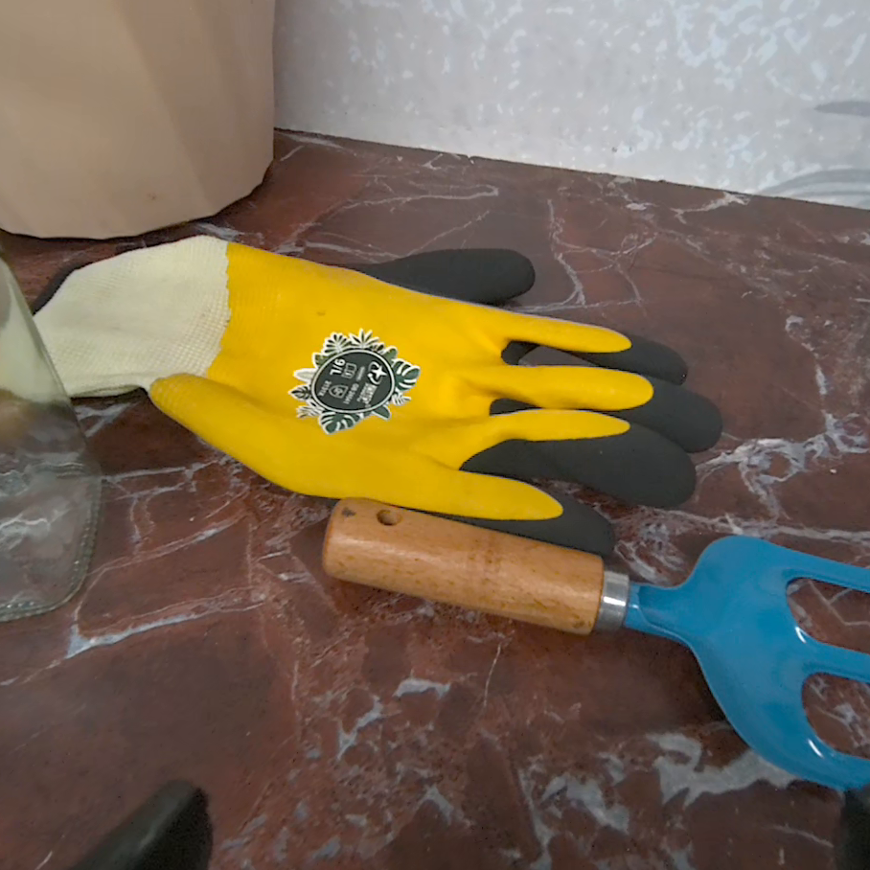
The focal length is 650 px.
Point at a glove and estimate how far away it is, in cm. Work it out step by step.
Position in the image: (353, 382)
Edge pixels: (45, 299), (718, 435)
Apparent span = sqrt((718 - 45)**2 + (435 - 299)**2) = 687 px
True span ~ 24.5 cm
Distance from the camera = focal length * true span / apparent span = 650 * 24.5 / 687 = 23.2 cm
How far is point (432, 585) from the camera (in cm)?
18.3
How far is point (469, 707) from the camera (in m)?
0.178
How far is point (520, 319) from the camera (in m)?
0.239
